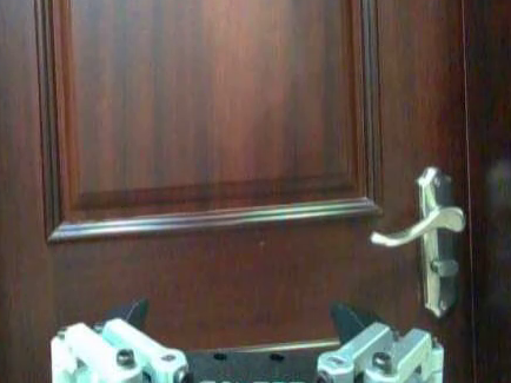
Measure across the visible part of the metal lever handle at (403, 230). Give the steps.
True size ≈ 12.0 cm
Edges: (370, 238), (464, 216)
Size in pixels = √((464 - 370)² + (238 - 216)²) = 97 px
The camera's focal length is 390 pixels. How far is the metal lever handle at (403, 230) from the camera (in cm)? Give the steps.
Distance from the camera = focal length · true size / size in pixels = 390 · 12.0 / 97 = 48.2 cm
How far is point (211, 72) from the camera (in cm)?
54.1
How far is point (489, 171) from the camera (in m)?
0.498
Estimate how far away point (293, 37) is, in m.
0.541
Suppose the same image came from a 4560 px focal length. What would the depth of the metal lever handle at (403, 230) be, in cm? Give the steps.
Distance from the camera = focal length · true size / size in pixels = 4560 · 12.0 / 97 = 564.1 cm
